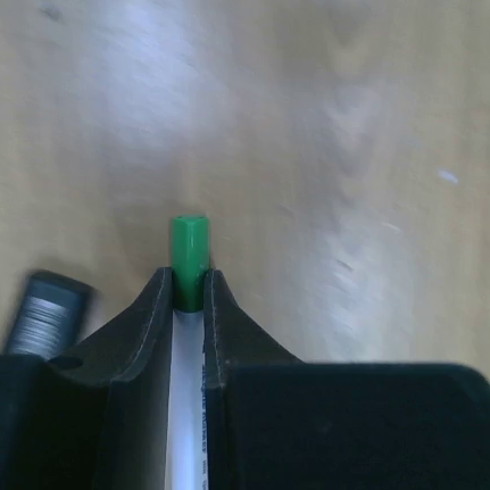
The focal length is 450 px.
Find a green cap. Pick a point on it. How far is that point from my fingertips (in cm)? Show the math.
Where the fingertips would meet: pixel (190, 278), depth ≈ 14.9 cm
Green cap: pixel (188, 249), depth ≈ 13.8 cm
Ahead = object depth − fingertip depth = 13.8 − 14.9 = -1.1 cm
Right of the fingertips ≈ 0.0 cm
Down from the fingertips ≈ -1.0 cm
Distance = √(ahead² + right² + down²) = √((-1.1)² + 0.0² + (-1.0)²) = 1.5 cm
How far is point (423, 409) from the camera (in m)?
0.031
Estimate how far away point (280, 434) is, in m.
0.031
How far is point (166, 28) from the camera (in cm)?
14.2
